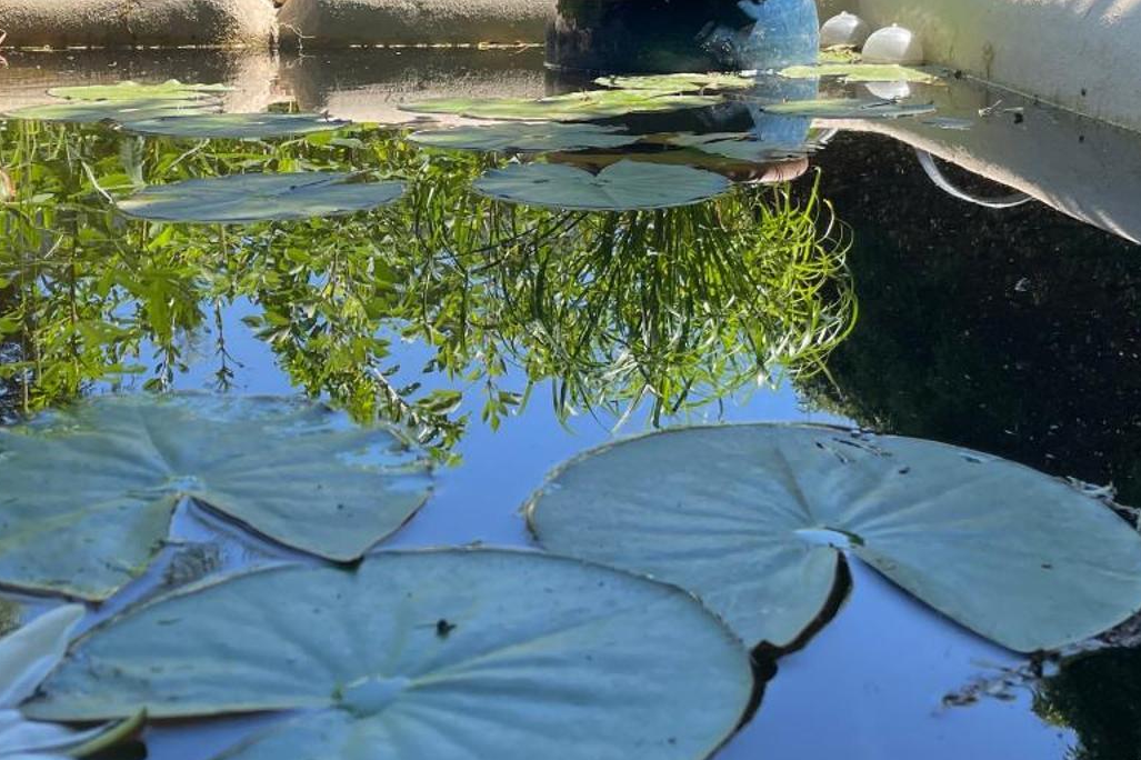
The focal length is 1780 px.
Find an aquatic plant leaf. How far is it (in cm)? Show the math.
Location: (410, 702)
Edges: (30, 709), (750, 682)
Apparent size = sqrt((750 - 30)^2 + (709 - 682)^2) = 721 px
Real size: about 16.3 cm
Depth = focal length * real size / apparent size = 1780 * 16.3 / 721 = 40.2 cm
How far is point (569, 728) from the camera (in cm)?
39.7
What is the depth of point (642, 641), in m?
0.416
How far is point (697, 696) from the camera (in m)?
0.403
